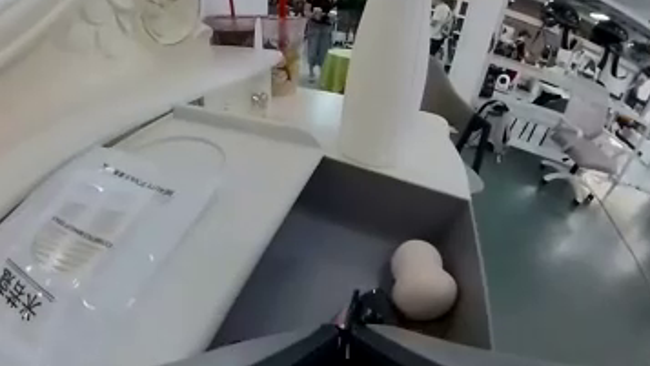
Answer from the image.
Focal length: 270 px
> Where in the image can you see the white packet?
(97, 235)
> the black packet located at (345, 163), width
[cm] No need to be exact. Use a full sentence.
I can't see the black packet here.
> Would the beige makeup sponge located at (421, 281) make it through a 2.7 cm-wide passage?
no
